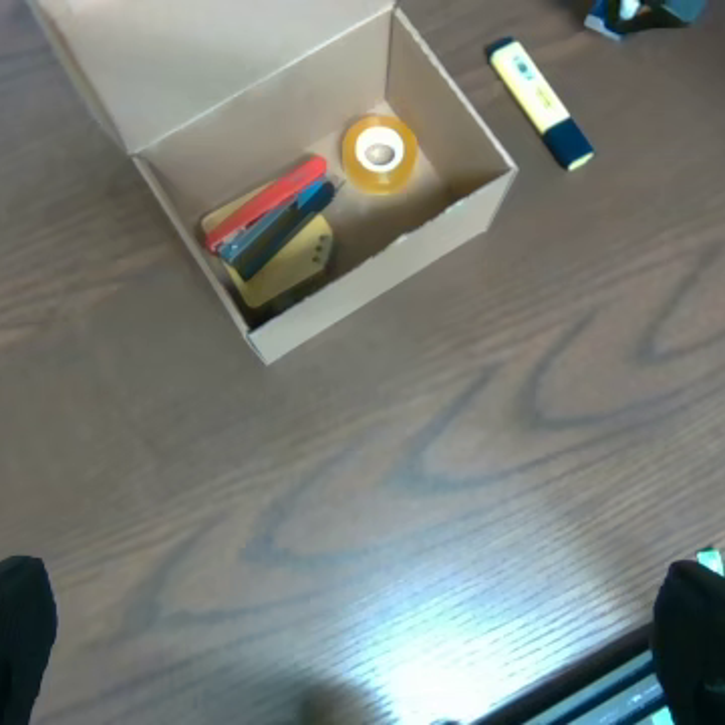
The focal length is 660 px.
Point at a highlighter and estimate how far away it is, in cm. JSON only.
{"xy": [568, 143], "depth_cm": 48.3}
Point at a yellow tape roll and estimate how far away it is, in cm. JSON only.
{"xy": [379, 143], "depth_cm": 48.7}
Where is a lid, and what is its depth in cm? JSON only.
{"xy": [166, 53], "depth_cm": 41.4}
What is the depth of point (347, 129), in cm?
48.4
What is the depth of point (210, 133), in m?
0.416
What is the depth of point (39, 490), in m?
0.457
